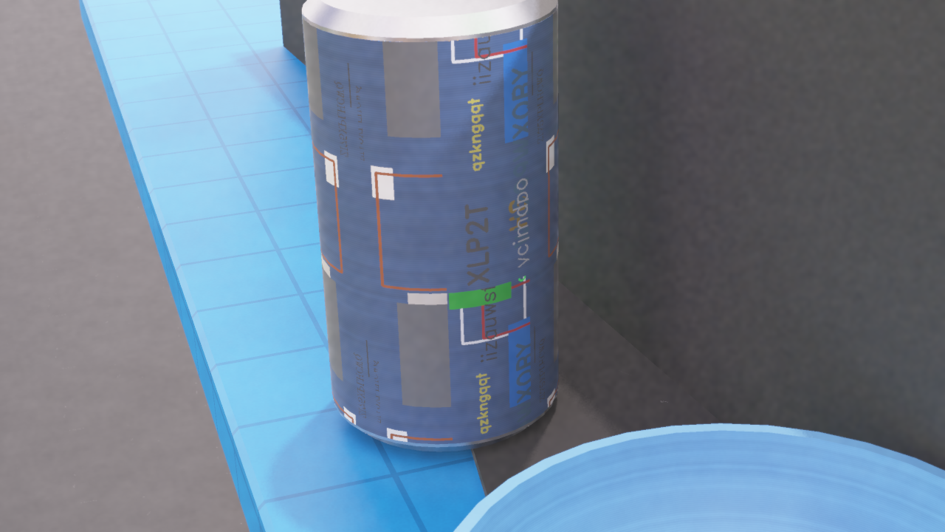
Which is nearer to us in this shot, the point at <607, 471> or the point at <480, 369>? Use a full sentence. The point at <607, 471> and the point at <480, 369> differ in depth, and the closer of them is the point at <607, 471>.
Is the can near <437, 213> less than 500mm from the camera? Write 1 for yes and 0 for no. 1
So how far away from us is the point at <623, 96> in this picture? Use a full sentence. From the lens, the point at <623, 96> is about 413mm away.
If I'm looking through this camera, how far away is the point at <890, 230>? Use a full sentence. In this image, the depth of the point at <890, 230> is roughly 310mm.
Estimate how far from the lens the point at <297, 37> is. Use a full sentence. The point at <297, 37> sits 734mm from the camera.
